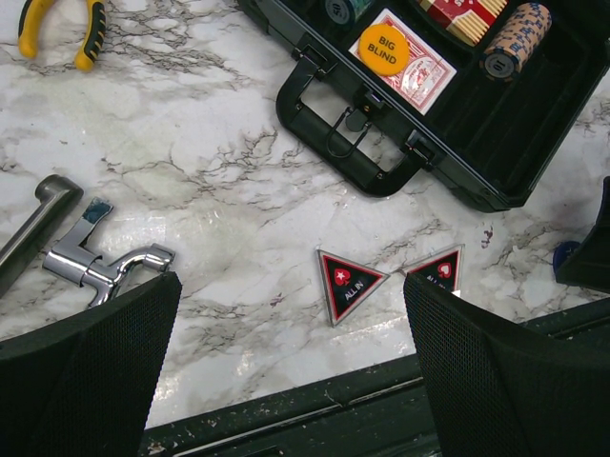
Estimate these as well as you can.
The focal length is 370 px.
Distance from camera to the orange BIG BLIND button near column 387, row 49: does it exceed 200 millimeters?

yes

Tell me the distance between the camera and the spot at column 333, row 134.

328 millimeters

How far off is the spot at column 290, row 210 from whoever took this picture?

334 millimeters

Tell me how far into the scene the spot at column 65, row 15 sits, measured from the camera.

312 millimeters

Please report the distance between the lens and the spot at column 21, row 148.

295 millimeters

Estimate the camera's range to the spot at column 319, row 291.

332 millimeters

